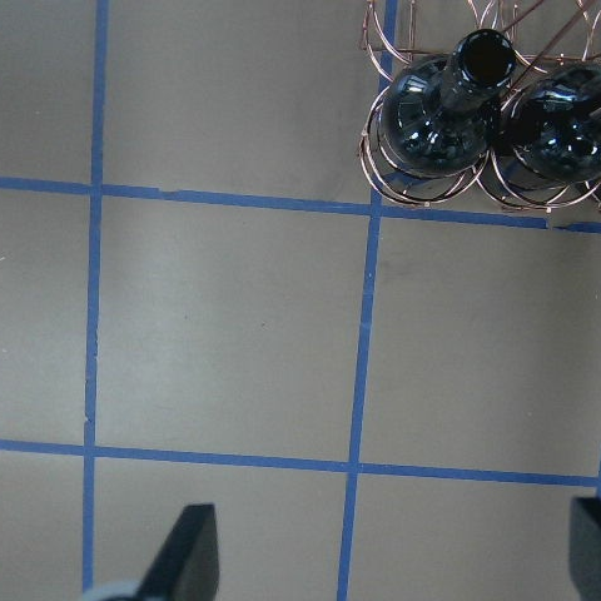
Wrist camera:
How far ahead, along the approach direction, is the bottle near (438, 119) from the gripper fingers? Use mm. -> 180mm
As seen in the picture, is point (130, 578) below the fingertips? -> Yes
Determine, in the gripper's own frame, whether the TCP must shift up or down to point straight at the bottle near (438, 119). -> Up
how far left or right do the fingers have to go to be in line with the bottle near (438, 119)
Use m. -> Right 0.040m
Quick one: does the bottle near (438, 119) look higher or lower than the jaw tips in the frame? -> Higher
